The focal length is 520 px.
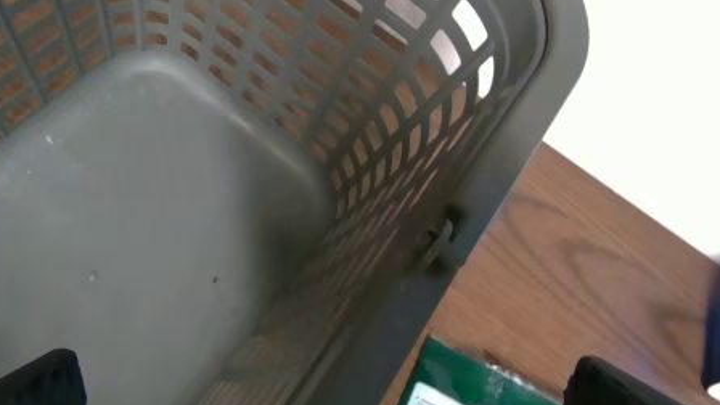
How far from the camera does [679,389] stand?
1.697 feet

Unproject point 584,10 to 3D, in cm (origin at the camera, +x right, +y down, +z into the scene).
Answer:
(9.9, -8.5, 23.6)

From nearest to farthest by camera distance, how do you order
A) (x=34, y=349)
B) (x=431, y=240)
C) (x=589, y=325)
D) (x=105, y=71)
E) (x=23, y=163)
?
(x=431, y=240)
(x=34, y=349)
(x=23, y=163)
(x=105, y=71)
(x=589, y=325)

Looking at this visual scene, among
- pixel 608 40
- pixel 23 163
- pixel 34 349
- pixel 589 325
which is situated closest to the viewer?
pixel 34 349

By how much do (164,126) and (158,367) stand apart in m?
0.199

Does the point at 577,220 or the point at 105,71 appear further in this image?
the point at 577,220

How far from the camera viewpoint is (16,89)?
0.355 metres

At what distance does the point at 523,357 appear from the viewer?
0.478 meters

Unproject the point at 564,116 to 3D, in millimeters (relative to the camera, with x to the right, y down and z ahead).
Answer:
(210, -89, 550)

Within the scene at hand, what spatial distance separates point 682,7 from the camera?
1.378ft

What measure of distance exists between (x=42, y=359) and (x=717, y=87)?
528mm

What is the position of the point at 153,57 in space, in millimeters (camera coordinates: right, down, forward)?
(-182, -128, 446)

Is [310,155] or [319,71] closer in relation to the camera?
[319,71]

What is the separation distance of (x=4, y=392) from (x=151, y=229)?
35.3 centimetres

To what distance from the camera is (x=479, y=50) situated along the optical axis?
0.268 metres

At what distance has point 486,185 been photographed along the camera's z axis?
185 millimetres

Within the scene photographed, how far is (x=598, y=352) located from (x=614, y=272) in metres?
0.089

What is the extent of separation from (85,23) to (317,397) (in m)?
0.350

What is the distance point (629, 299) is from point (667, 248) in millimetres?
89

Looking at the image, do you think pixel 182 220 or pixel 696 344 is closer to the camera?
pixel 182 220

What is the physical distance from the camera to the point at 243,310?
0.405 m

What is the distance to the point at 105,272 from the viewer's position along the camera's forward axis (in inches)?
15.08

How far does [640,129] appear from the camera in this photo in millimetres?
519
